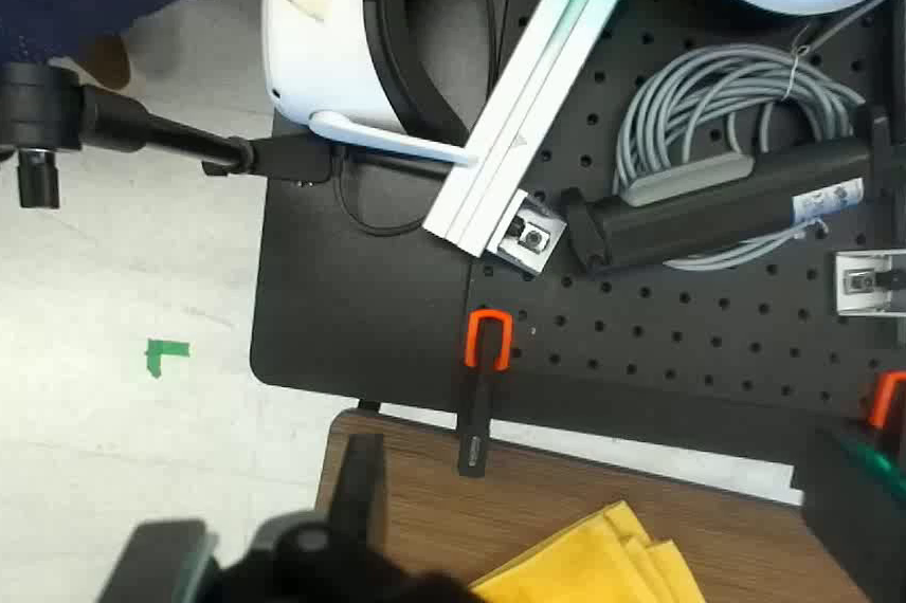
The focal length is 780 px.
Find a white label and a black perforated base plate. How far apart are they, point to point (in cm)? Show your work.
White label: pixel (832, 198), depth ≈ 43.6 cm
Black perforated base plate: pixel (734, 333), depth ≈ 50.0 cm
Difference in the image plane ≈ 8.0 cm
Depth difference = 50.0 - 43.6 = 6.4 cm
Distance = sqrt(difference in the image plane^2 + depth difference^2) = sqrt(8.0^2 + 6.4^2) = 10.2 cm
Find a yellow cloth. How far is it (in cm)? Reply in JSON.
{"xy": [592, 579], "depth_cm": 61.3}
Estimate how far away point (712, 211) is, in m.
0.435
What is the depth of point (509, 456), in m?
0.611
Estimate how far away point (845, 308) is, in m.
0.494
